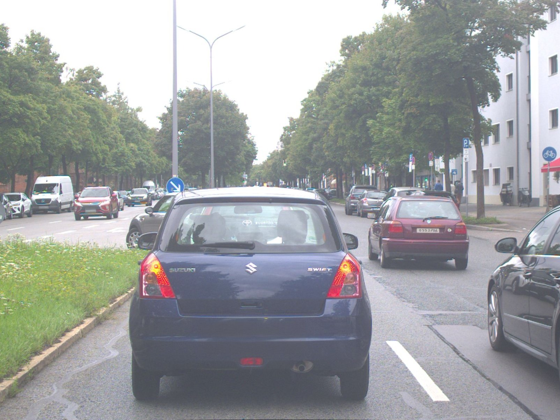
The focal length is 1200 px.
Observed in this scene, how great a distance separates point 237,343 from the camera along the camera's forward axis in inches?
307

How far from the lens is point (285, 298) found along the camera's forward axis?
7.89 m

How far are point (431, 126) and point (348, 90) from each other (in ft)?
68.2

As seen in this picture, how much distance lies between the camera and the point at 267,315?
7.88 m

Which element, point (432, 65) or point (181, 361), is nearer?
point (181, 361)

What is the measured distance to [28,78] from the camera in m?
71.1

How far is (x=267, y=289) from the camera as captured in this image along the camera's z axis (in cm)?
790

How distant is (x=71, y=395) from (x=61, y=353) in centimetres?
156

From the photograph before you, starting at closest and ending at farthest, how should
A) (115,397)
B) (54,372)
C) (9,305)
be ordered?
(115,397) → (54,372) → (9,305)

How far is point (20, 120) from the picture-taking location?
232ft

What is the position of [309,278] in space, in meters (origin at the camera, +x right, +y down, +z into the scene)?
(0.20, 0.44, 7.89)

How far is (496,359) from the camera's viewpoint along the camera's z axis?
1063cm

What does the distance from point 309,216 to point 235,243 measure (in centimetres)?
92

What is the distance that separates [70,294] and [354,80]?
6134 cm

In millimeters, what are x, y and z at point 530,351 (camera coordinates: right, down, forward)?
(2087, 1170, 10025)

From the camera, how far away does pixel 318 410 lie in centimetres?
800

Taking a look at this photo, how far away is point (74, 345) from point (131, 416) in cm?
314

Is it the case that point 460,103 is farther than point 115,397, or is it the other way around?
point 460,103

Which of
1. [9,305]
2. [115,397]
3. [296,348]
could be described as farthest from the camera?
[9,305]

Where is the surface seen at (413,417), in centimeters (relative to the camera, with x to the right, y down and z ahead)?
(88, 135, 790)

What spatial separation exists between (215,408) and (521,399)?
228 cm

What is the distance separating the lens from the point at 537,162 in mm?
72089

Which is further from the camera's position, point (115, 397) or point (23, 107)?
point (23, 107)
